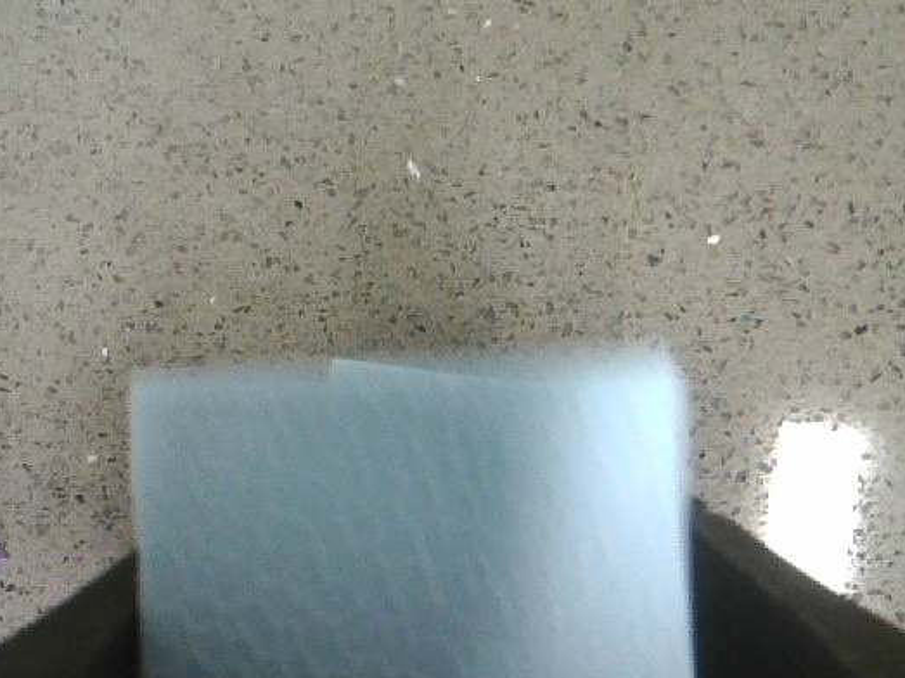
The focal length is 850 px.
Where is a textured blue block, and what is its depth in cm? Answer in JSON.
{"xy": [414, 588], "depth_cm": 8.2}
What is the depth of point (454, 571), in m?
0.08
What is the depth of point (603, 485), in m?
0.08
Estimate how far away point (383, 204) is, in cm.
22.3
